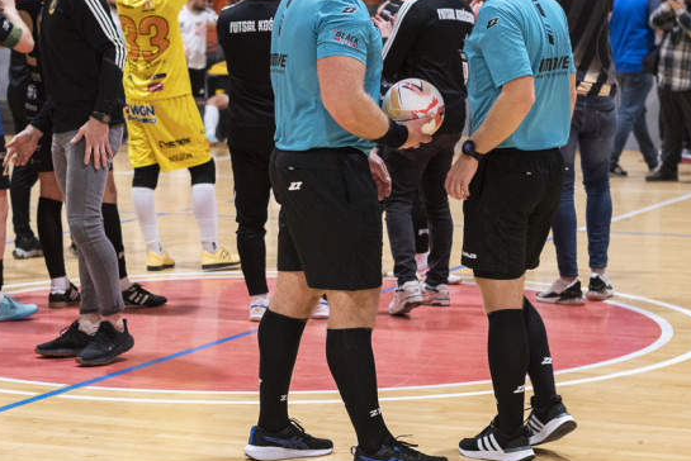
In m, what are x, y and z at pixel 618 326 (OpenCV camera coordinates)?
(1.44, 0.50, 7.92)

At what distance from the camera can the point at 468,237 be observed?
537 centimetres

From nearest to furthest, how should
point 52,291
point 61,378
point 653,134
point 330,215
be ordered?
point 330,215, point 61,378, point 52,291, point 653,134

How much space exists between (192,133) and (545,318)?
2544mm

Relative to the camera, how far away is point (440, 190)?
8.47m

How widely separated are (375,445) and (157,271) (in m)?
4.72

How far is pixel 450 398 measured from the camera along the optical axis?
20.8 ft

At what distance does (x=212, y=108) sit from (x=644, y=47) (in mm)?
5257

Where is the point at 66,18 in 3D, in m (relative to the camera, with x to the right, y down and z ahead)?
(-1.27, -0.97, 6.74)

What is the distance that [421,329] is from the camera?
779 centimetres

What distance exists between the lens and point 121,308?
7022 millimetres

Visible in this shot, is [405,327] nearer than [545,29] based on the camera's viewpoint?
No

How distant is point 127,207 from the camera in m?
12.7

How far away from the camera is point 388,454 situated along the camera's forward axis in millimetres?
5127

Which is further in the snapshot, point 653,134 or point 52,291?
point 653,134

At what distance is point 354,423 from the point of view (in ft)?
16.9

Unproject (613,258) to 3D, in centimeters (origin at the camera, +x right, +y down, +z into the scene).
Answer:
(180, 19, 1012)

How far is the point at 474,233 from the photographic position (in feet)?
17.4

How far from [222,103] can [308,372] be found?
32.2 feet

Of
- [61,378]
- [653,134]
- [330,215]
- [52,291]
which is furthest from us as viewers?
[653,134]

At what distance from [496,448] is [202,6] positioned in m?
11.0

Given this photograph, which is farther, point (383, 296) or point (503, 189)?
point (383, 296)

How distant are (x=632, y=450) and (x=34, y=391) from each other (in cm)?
259
